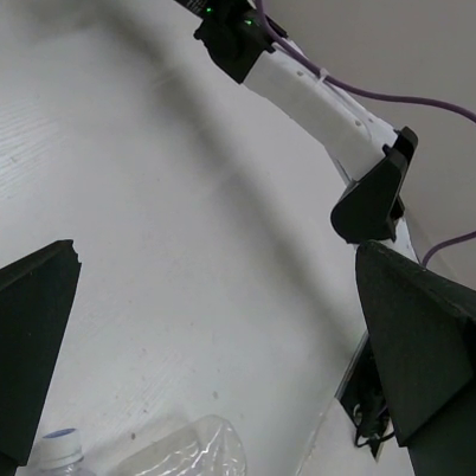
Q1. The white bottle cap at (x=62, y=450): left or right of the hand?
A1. left

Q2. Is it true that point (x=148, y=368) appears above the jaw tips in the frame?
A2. no

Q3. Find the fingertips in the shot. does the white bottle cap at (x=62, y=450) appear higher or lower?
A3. lower

